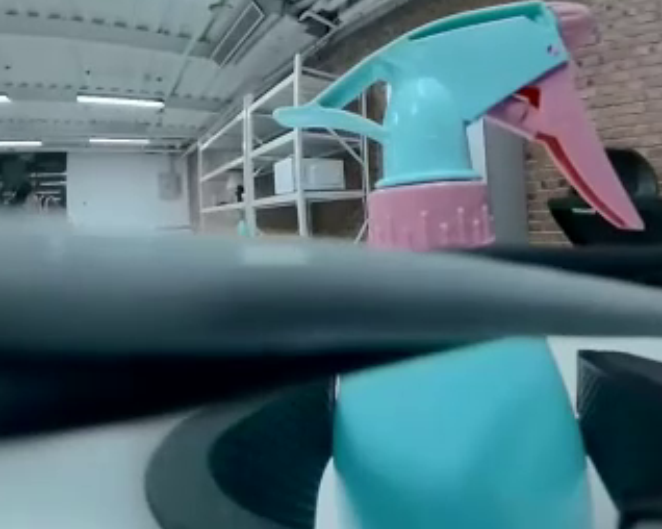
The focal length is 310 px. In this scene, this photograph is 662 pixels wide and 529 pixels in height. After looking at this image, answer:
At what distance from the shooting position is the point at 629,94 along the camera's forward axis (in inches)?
34.28

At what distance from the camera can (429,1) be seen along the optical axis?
1696 millimetres

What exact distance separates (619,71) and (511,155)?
0.734 m

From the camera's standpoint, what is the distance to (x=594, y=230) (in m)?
0.672

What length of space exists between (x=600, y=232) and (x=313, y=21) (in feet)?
9.011

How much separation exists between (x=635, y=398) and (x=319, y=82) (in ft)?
8.237

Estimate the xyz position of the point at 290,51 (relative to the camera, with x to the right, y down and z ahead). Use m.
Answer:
(-0.563, -2.117, 2.921)

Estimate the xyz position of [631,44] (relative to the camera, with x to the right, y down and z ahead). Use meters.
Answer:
(1.346, -1.042, 0.779)

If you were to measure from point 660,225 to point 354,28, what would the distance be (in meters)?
2.855

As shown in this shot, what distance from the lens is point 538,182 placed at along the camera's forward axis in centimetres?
138.6

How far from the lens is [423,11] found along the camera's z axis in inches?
69.08

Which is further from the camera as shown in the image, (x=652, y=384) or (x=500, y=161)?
(x=500, y=161)

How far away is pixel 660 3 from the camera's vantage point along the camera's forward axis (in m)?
0.580

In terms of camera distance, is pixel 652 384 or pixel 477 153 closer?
pixel 652 384

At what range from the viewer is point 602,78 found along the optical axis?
95.6 cm

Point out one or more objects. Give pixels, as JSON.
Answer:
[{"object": "spray bottle", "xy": [463, 500]}]

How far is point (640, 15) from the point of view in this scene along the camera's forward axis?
69.0 cm

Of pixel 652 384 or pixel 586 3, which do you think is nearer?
pixel 652 384
